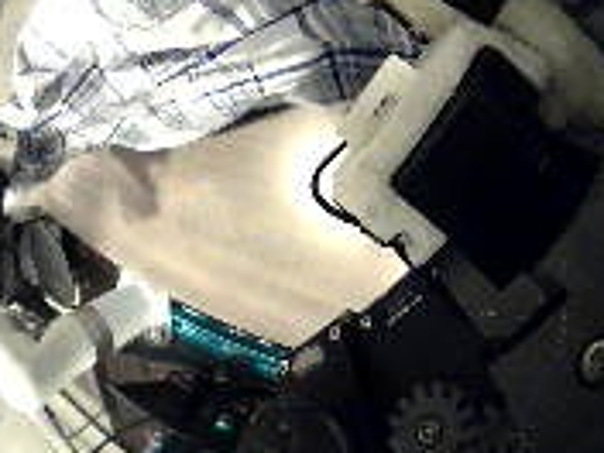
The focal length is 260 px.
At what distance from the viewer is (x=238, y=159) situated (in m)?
0.25

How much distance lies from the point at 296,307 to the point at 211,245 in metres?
0.12

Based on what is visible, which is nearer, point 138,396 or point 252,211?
point 252,211

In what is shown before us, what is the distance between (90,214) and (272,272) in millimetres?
314

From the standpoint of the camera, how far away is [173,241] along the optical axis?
30.3cm

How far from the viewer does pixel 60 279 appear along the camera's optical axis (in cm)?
99.8

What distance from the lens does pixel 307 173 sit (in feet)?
0.80

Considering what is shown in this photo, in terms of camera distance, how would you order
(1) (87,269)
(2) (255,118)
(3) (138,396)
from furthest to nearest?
(1) (87,269) → (3) (138,396) → (2) (255,118)

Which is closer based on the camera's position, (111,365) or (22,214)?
(22,214)

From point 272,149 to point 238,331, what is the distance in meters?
0.33

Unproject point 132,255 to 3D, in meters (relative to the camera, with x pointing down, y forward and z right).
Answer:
(0.052, 0.330, -0.242)

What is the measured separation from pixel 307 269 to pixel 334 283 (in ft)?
0.10

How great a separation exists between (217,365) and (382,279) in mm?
369

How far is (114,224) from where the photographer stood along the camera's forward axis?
324 millimetres

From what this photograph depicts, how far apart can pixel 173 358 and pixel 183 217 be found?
389 millimetres

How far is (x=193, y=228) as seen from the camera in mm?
290

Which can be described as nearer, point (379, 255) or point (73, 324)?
point (379, 255)

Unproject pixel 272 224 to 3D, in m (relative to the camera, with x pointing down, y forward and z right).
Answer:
(-0.001, 0.266, -0.029)

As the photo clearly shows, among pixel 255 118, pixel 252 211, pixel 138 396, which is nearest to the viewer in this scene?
pixel 255 118

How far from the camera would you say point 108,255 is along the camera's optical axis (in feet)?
1.14

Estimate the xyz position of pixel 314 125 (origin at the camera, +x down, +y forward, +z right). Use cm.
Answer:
(-9.2, 22.8, 1.3)

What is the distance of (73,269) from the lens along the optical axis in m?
1.54

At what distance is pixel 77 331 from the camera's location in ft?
0.97
